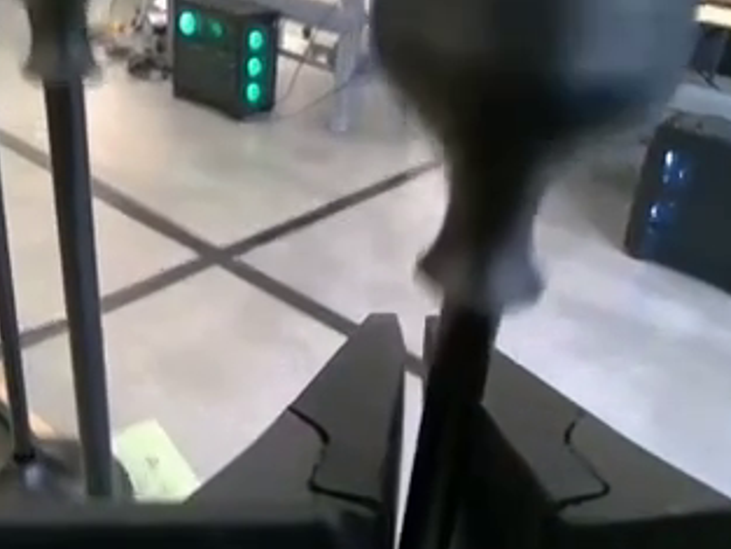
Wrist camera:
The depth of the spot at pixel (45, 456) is ten inches.
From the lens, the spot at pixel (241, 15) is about one hundred twenty-six inches away.
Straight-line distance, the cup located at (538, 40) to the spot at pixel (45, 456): ten inches.
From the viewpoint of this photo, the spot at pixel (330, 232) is one hundred three inches away.
